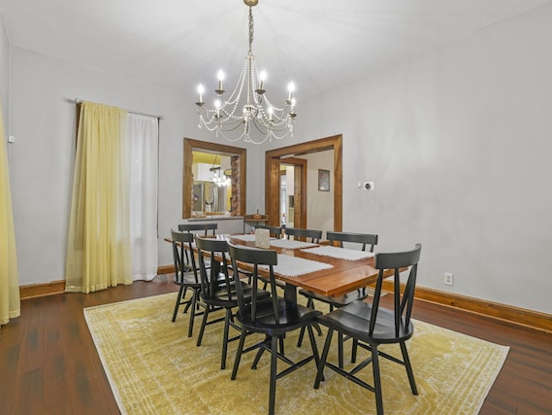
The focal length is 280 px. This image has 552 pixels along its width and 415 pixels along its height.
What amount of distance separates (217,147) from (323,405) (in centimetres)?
434

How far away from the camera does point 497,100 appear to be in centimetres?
274

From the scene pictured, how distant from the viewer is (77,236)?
3.58 meters

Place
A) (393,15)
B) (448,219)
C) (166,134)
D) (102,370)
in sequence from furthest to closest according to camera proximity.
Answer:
(166,134) → (448,219) → (393,15) → (102,370)

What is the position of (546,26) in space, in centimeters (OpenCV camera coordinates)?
(244, -163, 248)

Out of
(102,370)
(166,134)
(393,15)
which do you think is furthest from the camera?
(166,134)

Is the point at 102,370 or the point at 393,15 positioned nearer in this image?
the point at 102,370

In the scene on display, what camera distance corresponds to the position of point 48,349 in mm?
2178

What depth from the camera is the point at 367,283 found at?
5.20ft

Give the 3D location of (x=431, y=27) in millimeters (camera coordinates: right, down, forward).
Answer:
(1582, -1827, 2811)

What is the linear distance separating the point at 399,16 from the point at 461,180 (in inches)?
69.9

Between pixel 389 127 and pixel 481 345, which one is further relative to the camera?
pixel 389 127

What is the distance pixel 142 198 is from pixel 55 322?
1.91 meters

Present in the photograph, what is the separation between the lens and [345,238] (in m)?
2.69

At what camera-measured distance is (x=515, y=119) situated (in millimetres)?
2636

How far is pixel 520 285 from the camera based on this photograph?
2.62 metres

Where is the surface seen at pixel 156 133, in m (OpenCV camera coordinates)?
(-1.82, -1.13, 4.28)

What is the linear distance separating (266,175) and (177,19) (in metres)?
3.21

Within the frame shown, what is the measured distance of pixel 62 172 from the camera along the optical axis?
3.59 m

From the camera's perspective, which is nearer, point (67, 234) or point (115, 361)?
point (115, 361)

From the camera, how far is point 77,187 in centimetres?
358

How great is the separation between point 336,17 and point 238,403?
3209mm

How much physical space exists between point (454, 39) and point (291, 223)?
567 cm
